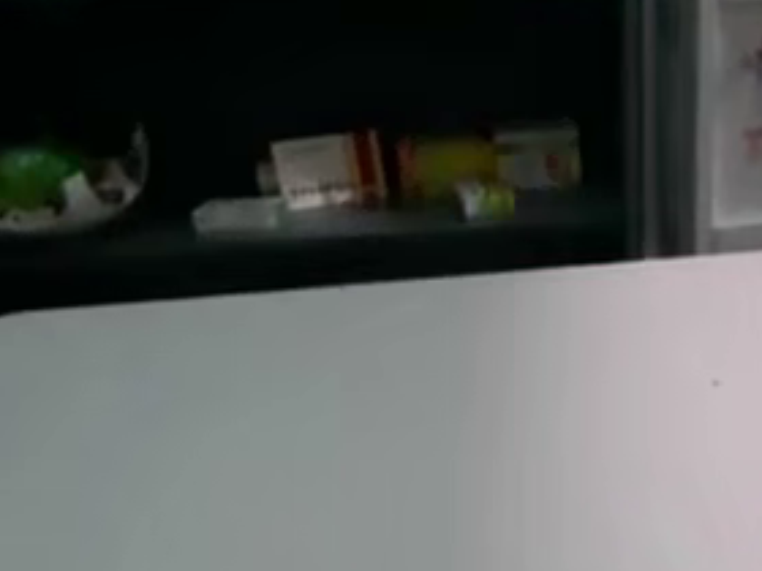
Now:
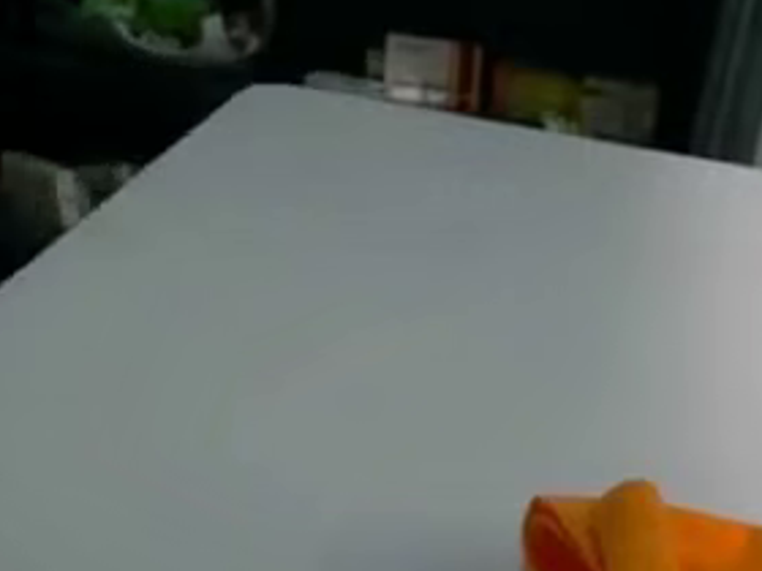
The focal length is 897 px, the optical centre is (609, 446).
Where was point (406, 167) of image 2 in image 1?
[164, 411]
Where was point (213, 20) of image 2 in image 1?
[75, 180]
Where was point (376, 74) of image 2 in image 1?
[271, 189]
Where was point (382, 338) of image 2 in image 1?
out of view
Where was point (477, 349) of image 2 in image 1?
out of view
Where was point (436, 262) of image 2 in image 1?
out of view
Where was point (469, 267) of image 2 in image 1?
out of view
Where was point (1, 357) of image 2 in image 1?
out of view
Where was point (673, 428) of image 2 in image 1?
out of view
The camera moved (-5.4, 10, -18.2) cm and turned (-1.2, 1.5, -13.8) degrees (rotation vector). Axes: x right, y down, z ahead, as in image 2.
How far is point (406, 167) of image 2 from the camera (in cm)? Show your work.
Same point in image 1: (164, 411)
Lens distortion: small
Without the rotation = (164, 411) rotated by (1.2, -1.5, 13.8) degrees = (157, 282)
Disparity in x = 157 - 406 = -249 px
Pixels from centre = 157 - 609 = -452 px
Depth = (focal length × move right - pixels from centre × move ahead) / disparity = (897 × (-5.4) - (-452) × (-18.2)) / (-249) = (-4843.8 - 8226.4) / (-249) = -13070.2 / (-249) = 52.5 cm
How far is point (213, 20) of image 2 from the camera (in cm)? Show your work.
Same point in image 1: (75, 180)
Lens distortion: small
Without the rotation = (75, 180) rotated by (1.2, -1.5, 13.8) degrees = (122, 30)
Disparity in x = 122 - 213 = -91 px
Pixels from centre = 122 - 609 = -487 px
Depth = (focal length × move right - pixels from centre × move ahead) / disparity = (897 × (-5.4) - (-487) × (-18.2)) / (-91) = (-4843.8 - 8863.4) / (-91) = -13707.2 / (-91) = 150.6 cm
